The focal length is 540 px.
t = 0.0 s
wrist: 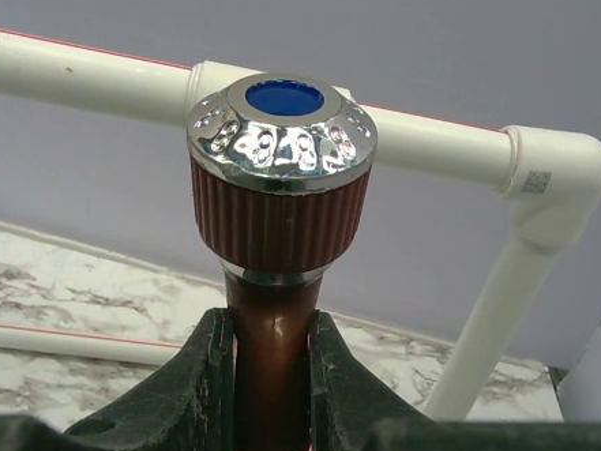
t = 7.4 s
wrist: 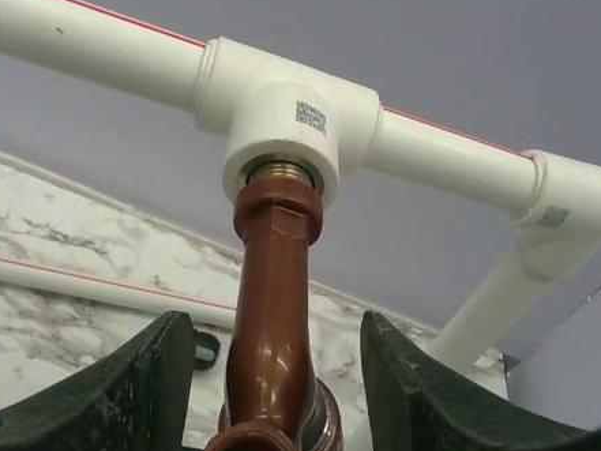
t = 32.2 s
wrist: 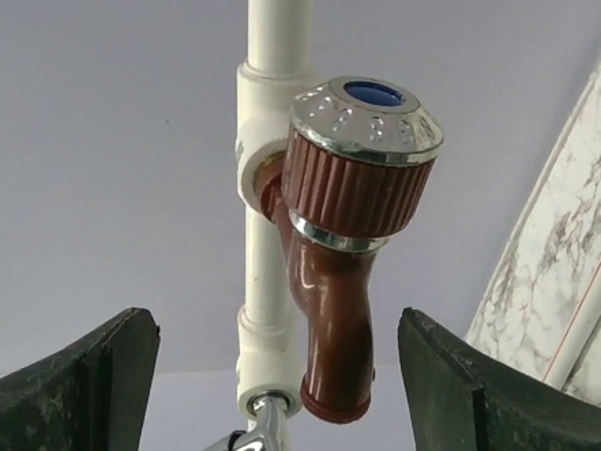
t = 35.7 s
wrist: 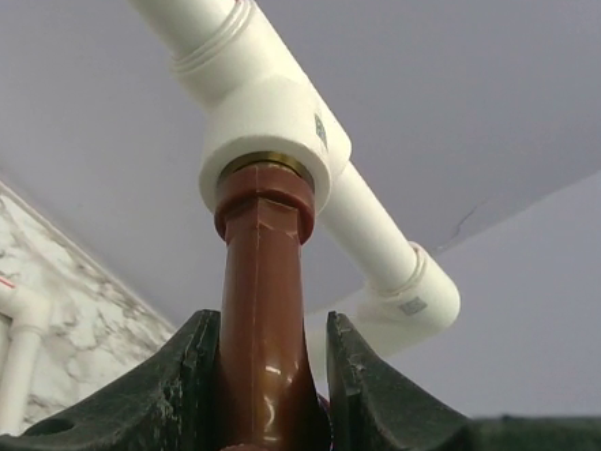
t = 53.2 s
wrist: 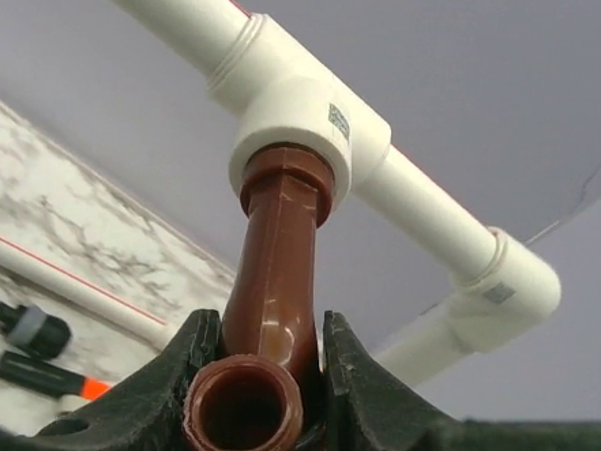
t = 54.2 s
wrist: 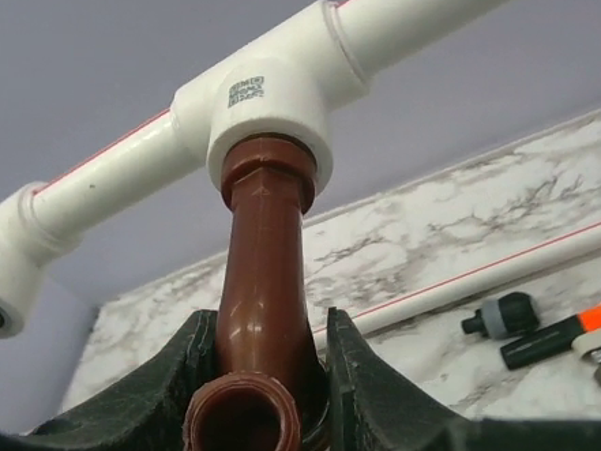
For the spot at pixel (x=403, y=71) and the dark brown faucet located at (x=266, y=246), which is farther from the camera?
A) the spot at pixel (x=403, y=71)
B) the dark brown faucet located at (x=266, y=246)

A

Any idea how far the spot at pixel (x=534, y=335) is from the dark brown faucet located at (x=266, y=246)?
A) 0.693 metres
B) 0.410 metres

B

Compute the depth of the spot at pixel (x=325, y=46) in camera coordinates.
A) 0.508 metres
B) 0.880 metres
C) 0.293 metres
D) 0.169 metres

D

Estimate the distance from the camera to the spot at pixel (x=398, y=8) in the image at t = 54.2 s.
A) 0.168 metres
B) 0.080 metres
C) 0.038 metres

A

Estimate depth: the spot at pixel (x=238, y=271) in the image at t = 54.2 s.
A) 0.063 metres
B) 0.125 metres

B

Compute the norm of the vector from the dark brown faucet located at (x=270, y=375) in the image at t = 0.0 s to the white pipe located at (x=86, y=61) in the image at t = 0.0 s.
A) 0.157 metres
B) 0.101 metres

A

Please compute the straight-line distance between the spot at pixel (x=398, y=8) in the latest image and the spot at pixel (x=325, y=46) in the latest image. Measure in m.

0.025 metres

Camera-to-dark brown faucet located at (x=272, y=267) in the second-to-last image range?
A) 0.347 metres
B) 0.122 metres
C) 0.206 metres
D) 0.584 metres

B

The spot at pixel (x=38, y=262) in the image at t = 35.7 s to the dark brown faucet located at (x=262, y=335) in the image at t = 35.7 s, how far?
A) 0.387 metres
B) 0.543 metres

B

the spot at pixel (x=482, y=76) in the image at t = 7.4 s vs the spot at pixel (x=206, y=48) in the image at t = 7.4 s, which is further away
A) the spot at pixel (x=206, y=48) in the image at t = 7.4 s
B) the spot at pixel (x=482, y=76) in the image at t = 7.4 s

B

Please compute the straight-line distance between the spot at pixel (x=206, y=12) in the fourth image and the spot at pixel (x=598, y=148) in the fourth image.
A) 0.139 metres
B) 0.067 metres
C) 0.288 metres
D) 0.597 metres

D

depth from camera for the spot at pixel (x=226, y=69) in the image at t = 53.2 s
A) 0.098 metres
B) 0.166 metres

B

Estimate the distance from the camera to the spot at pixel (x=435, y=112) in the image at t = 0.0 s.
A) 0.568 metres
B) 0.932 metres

A

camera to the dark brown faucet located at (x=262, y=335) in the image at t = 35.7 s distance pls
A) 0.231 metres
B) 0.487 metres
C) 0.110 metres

C

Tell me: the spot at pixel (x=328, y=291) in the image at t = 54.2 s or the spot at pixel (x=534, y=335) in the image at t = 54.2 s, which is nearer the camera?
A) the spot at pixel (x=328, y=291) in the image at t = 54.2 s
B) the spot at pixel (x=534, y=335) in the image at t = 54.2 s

B

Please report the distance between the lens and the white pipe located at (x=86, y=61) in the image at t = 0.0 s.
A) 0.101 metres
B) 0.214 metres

B

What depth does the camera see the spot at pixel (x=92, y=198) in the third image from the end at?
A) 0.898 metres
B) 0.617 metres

B

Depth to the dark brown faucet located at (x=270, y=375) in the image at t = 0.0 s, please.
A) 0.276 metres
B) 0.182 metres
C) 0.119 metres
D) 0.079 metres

C

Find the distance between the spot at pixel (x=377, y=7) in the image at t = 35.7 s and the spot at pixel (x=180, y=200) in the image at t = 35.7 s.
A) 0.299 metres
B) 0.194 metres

A

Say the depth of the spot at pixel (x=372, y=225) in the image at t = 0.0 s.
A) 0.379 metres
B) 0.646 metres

B

